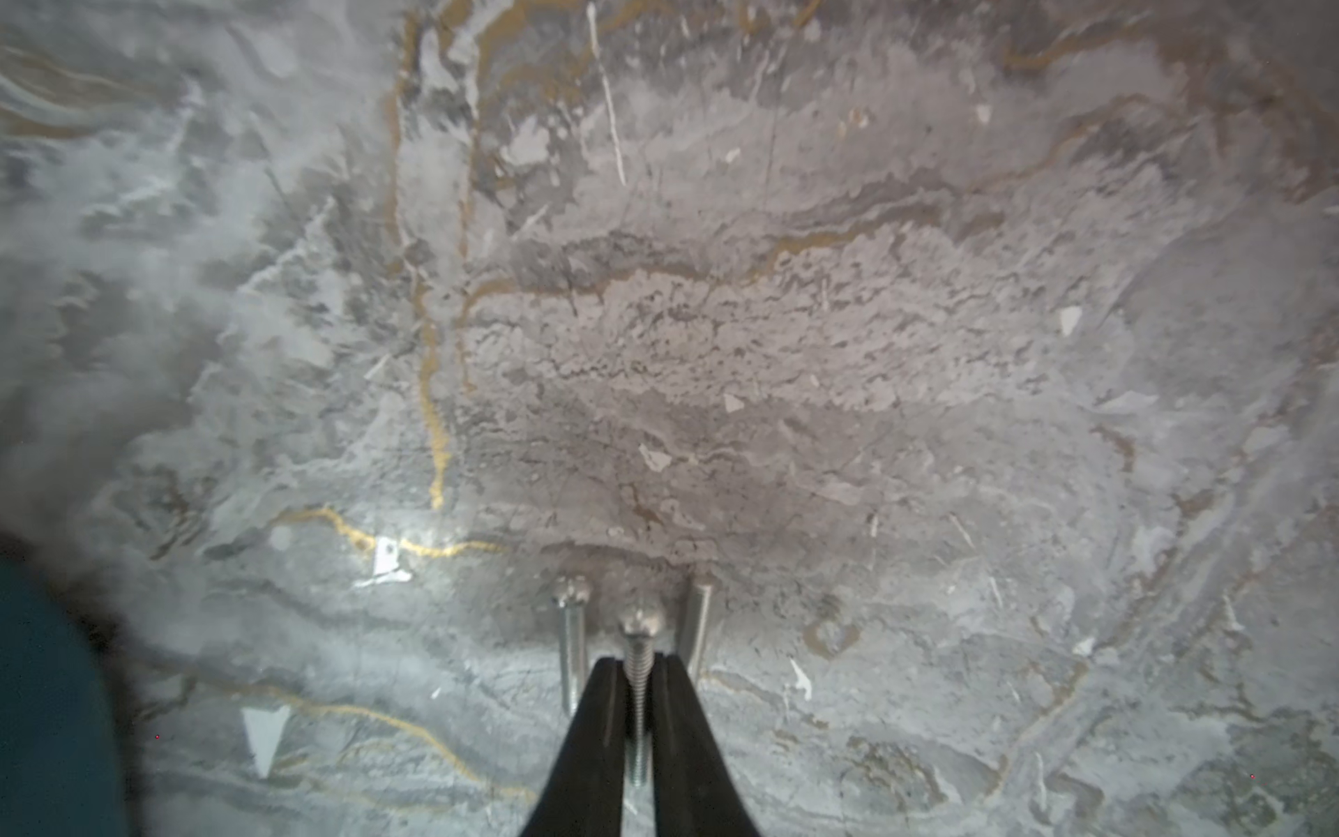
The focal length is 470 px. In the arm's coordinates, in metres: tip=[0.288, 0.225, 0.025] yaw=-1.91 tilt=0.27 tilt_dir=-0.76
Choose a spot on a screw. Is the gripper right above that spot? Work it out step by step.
Screw: pixel (644, 617)
Going straight down, the gripper lands at: (643, 642)
Gap right in the picture ≈ 0.000 m
Gap up in the picture ≈ 0.005 m
Picture right, in the arm's axes = (cos(yaw), sin(yaw)) = (cos(-1.91), sin(-1.91)) = (-0.333, -0.943)
Picture up, in the arm's axes = (-sin(yaw), cos(yaw)) = (0.943, -0.333)
Move = gap right × picture right + gap up × picture up = 0.000 × (-0.333, -0.943) + 0.005 × (0.943, -0.333) = (0.005, -0.002) m
Target = tip + move = (0.288, 0.225) + (0.005, -0.002) = (0.293, 0.223) m
Length of the move = √(0.005² + (-0.002)²) = 0.005 m
Lined up (within 0.02 m)? 0.005 < 0.02, so yes
